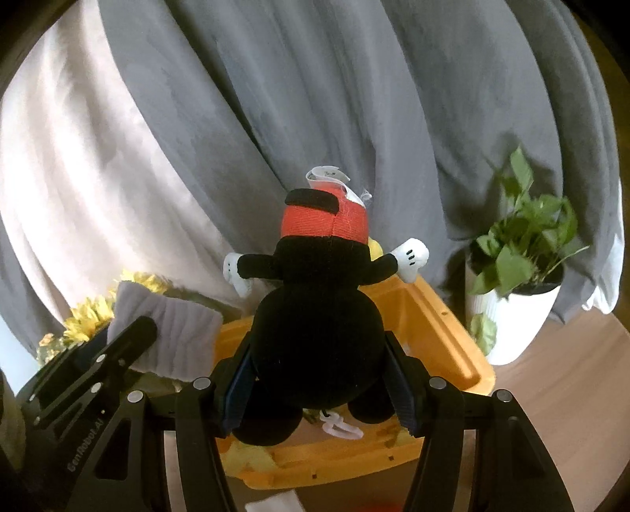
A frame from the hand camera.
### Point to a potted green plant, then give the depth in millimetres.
(519, 276), 151 mm

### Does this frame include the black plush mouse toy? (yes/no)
Yes.

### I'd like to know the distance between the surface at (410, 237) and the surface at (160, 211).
339 mm.

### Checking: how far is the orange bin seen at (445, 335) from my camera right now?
205 mm.

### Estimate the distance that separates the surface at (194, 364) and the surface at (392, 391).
128 mm.

